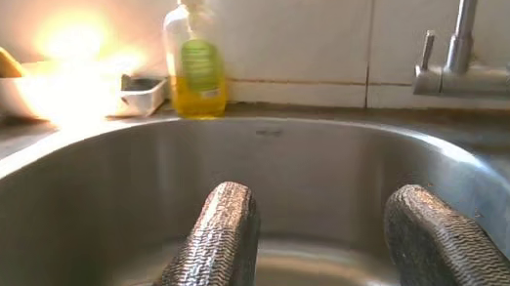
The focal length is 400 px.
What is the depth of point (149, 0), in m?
0.51
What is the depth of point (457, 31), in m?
0.38
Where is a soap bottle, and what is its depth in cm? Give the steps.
Pixel: (192, 54)
Edge pixels: (164, 38), (215, 32)
Size in the image = √((215 - 164)² + (38 - 32)²) = 51 px
Actual size ≈ 6.3 cm
Distance from the camera = focal length × actual size / size in the image = 400 × 6.3 / 51 = 49.4 cm
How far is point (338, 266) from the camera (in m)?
0.50
